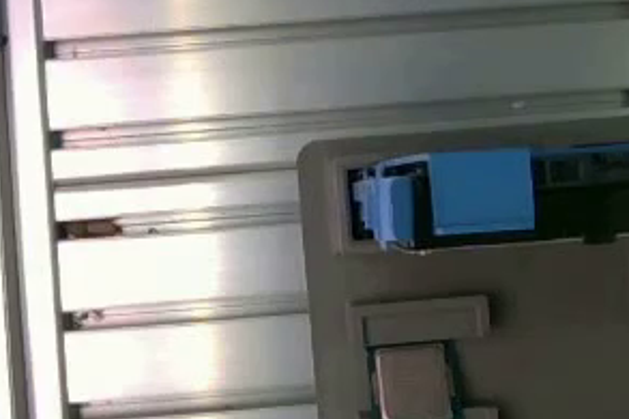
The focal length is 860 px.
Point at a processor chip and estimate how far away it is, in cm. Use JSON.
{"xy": [411, 377], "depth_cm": 36.0}
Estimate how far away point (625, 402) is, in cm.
37.1
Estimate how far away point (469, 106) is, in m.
0.381
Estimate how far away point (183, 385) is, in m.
0.374
